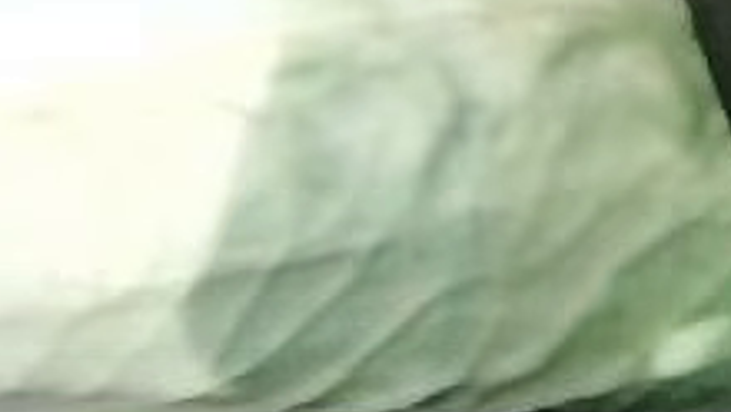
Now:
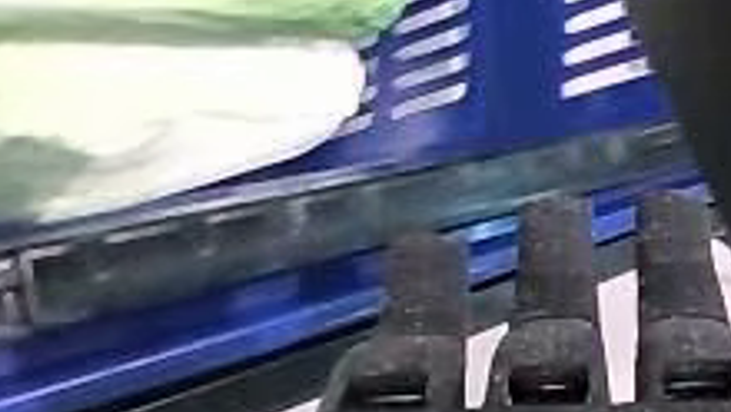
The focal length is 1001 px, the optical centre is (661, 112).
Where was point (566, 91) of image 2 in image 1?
hidden
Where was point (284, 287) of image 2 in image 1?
out of view
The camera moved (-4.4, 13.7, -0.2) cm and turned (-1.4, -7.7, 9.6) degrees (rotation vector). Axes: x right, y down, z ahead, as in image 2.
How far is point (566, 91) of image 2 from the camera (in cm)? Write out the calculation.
Match in image 1: hidden, so can't triangulate
Estimated depth ≈ 46.2 cm
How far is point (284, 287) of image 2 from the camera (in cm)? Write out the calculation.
Match in image 1: out of view, so can't triangulate
Estimated depth ≈ 22.2 cm
